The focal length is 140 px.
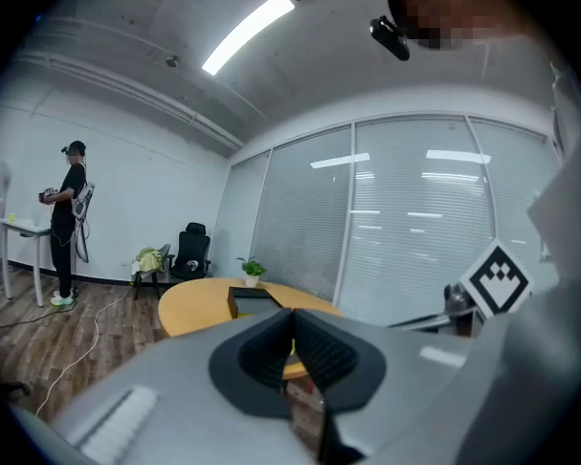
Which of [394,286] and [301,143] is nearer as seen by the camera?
[394,286]

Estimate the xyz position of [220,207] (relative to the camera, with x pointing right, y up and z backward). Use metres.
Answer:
(-1.221, 0.450, -2.360)

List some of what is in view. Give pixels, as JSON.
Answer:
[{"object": "person", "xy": [71, 222]}]

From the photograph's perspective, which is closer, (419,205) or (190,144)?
(419,205)

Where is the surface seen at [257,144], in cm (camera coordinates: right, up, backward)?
(-50.9, 139.5, -206.5)

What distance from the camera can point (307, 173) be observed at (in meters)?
1.40

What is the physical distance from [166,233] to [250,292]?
7.027 feet

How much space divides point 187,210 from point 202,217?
0.30 m

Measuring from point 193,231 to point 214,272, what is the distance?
77.5cm

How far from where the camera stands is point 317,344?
0.07 metres

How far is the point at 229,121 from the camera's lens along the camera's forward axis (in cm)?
232.1

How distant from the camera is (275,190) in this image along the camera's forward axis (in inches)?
64.04

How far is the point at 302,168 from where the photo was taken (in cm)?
145.1

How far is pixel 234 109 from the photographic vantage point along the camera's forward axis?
1.97 meters

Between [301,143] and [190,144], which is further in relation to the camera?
[190,144]

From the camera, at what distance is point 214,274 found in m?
2.08

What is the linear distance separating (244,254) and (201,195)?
147.1cm

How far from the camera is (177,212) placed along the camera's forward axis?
198.1cm
